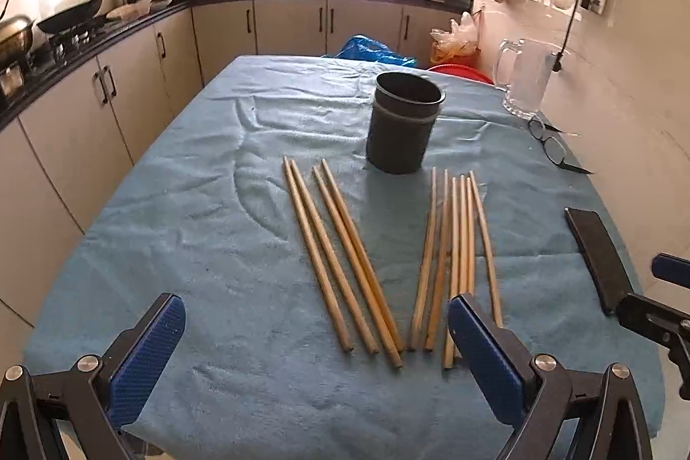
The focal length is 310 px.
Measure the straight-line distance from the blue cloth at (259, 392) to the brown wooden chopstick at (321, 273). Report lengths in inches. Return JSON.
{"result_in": 4.4}
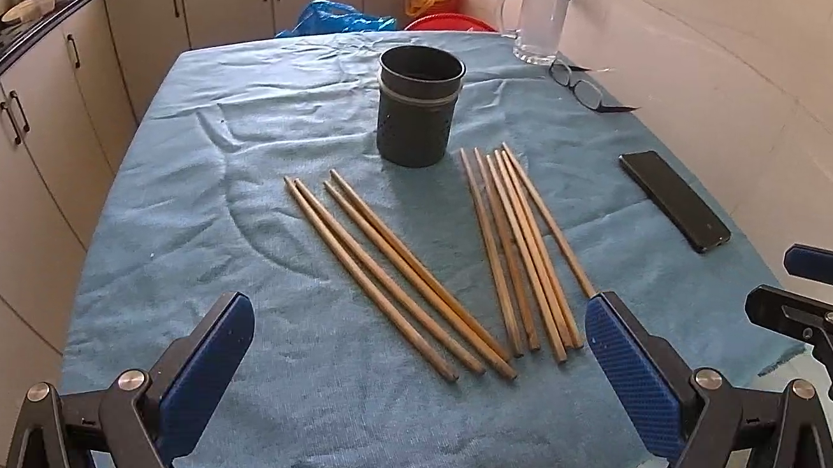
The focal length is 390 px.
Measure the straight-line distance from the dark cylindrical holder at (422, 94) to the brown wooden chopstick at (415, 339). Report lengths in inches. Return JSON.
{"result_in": 8.0}
